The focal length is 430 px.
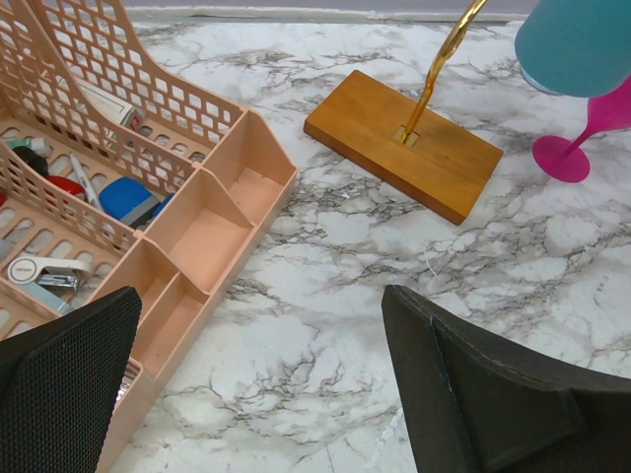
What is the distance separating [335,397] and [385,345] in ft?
0.228

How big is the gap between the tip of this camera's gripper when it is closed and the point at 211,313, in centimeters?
25.2

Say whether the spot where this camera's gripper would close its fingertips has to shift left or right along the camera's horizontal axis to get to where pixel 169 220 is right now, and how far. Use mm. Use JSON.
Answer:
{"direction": "left", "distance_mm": 104}

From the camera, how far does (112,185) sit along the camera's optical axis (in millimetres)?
407

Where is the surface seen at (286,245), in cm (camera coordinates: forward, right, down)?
(43.8, -3.1, 1.0)

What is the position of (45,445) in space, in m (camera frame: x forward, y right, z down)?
(0.084, -0.057, 0.044)

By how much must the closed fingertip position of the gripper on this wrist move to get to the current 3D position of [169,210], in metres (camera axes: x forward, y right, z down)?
(0.192, -0.100, -0.042)

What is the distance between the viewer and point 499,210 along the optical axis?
0.510m

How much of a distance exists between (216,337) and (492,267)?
0.976ft

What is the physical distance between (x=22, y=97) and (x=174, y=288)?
26.9 centimetres

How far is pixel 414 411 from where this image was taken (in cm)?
12.0

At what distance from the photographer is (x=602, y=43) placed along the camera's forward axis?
0.295 m

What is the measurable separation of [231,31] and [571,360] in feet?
1.871

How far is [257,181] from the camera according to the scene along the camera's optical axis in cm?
46.7

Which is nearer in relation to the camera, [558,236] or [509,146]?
[558,236]

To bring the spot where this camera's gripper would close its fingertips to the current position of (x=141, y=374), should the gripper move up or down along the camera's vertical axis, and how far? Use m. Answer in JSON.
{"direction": "down", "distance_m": 0.073}

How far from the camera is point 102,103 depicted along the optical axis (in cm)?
42.3

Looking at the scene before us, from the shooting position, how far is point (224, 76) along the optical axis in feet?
1.779

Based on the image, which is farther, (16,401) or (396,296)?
(396,296)

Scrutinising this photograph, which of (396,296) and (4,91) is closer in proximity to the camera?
(396,296)

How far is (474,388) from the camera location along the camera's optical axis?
0.085m

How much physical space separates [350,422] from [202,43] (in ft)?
1.640

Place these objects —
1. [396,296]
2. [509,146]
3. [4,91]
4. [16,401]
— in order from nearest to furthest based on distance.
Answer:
1. [16,401]
2. [396,296]
3. [4,91]
4. [509,146]

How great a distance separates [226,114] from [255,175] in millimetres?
73

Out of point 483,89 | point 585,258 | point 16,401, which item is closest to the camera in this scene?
point 16,401

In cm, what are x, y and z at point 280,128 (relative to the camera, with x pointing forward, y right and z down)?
(51.4, -4.3, -13.0)

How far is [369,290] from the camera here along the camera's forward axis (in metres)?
0.431
